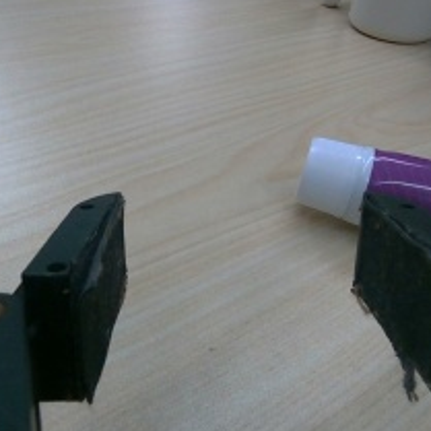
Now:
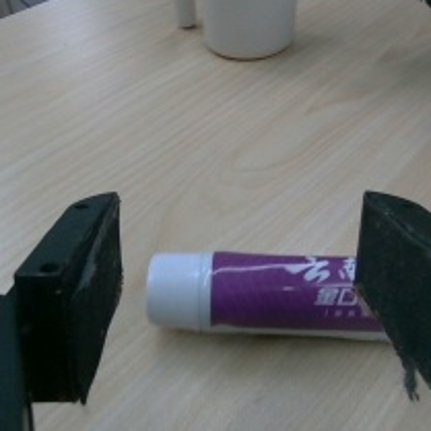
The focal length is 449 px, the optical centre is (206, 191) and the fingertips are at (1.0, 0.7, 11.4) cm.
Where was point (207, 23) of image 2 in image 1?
[356, 4]
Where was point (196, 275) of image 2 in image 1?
[358, 158]
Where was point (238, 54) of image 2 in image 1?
[380, 34]
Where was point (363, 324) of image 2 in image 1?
out of view
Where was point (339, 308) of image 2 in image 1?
out of view
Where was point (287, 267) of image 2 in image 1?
out of view
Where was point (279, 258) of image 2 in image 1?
out of view
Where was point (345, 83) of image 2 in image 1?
out of view
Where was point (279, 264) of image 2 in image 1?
out of view
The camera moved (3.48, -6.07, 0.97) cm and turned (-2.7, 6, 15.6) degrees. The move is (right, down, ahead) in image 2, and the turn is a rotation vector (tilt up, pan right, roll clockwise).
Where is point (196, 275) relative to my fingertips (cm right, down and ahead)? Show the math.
In image 1: (358, 158)
Lens distortion: small
Corrected for the turn = (358, 158) rotated by (2.7, -6, -15.6) degrees = (292, 105)
Disparity in y = 105 − 275 = -170 px
Pixels from centre = 105 − 191 = -86 px
Depth = (focal length × move down − pixels from centre × move ahead) / disparity = (449 × (-6.07) − (-86) × 0.97) / (-170) = (-2725.43 − (-83.42)) / (-170) = -2642.01 / (-170) = 15.5 cm
Right of the camera = (x − centre x) × depth / focal length = (196 − 206) × 15.5 / 449 = -0.3 cm
Down from the camera = (y − centre y) × depth / focal length = (275 − 191) × 15.5 / 449 = 2.9 cm
Offset = (right, down, depth) − fingertips = (-0.3, 2.9, 15.5) − (1.0, 0.7, 11.4) = (-1.3, 2.2, 4.1) cm
Between the fingers? no
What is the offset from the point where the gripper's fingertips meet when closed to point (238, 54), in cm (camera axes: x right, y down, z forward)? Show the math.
In image 1: (380, 34)
Lens distortion: small
Corrected for the turn = (380, 34) rotated by (2.7, -6, -15.6) degrees = (281, -20)
Disparity in y = -20 − 54 = -74 px
Pixels from centre = -20 − 191 = -211 px
Depth = (focal length × move down − pixels from centre × move ahead) / disparity = (449 × (-6.07) − (-211) × 0.97) / (-74) = (-2725.43 − (-204.67)) / (-74) = -2520.76 / (-74) = 34.1 cm
Right of the camera = (x − centre x) × depth / focal length = (238 − 206) × 34.1 / 449 = 2.4 cm
Down from the camera = (y − centre y) × depth / focal length = (54 − 191) × 34.1 / 449 = -10.4 cm
Offset = (right, down, depth) − fingertips = (2.4, -10.4, 34.1) − (1.0, 0.7, 11.4) = (1.4, -11.1, 22.7) cm
Between the fingers? no
